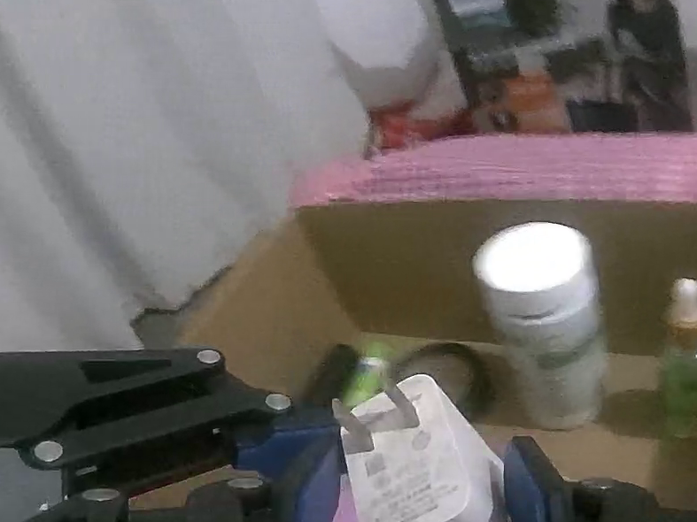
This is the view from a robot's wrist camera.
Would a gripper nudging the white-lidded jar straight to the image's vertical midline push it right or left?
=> Left
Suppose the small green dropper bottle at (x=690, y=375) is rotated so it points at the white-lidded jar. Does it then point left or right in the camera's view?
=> Left
